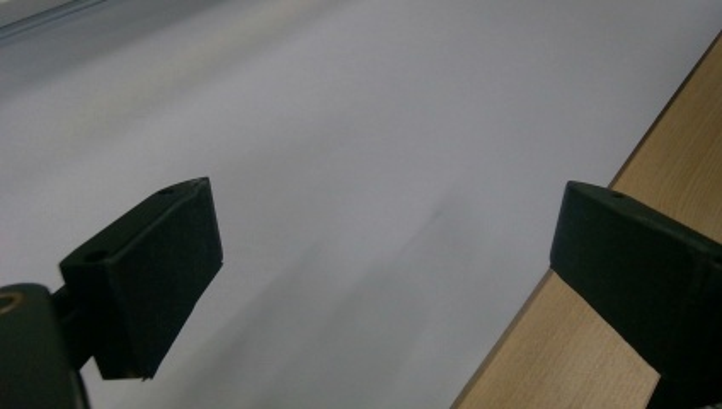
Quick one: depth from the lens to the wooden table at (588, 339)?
14.4cm
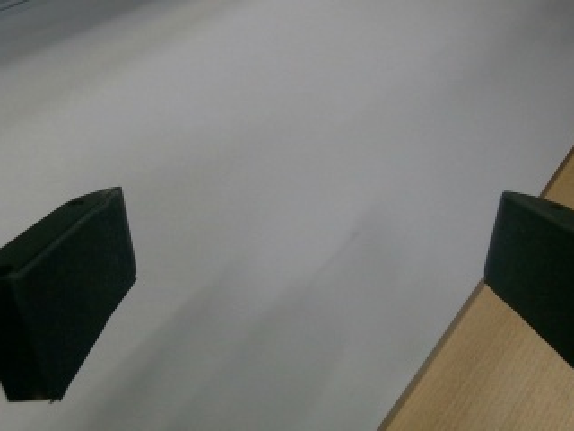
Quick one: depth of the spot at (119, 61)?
18.5cm
